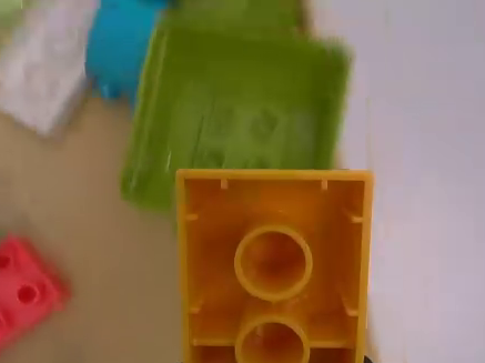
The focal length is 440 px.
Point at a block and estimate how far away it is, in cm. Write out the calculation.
Position in the image: (274, 241)
Edges: (183, 329), (364, 329)
Apparent size = 364 - 183 = 181 px
Actual size: about 3.3 cm
Distance from the camera = focal length * actual size / apparent size = 440 * 3.3 / 181 = 8.0 cm
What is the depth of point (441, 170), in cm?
18.7
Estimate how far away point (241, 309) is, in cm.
8.9
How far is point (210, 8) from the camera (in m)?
0.16
